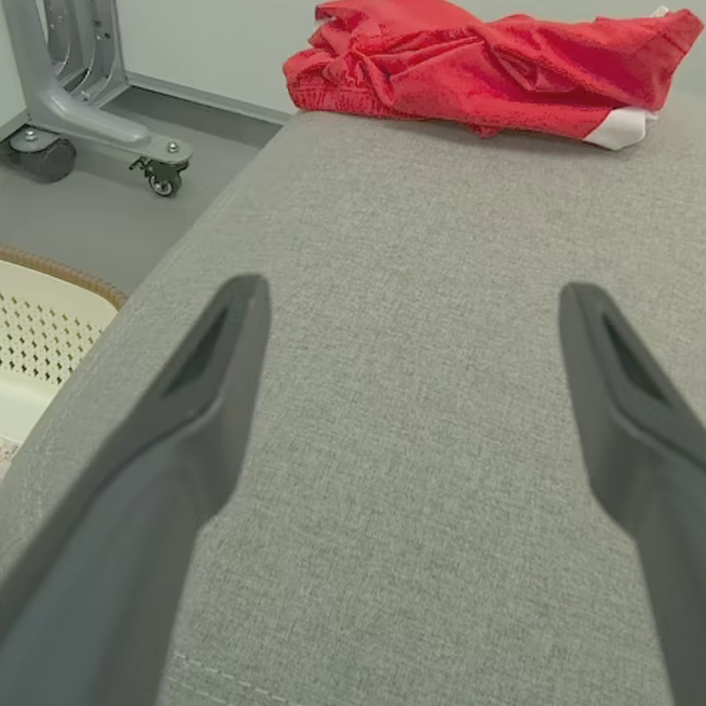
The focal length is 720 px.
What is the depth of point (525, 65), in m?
0.419
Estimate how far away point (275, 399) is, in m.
0.294
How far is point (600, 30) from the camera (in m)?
0.403
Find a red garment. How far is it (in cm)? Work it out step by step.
Pixel: (405, 62)
Edges: (488, 135), (494, 23)
Span in pixels = √((494 − 488)² + (135 − 23)²) = 112 px
Physical span ≈ 6.6 cm
Distance from the camera = focal length × physical span / span in pixels = 720 × 6.6 / 112 = 42.4 cm
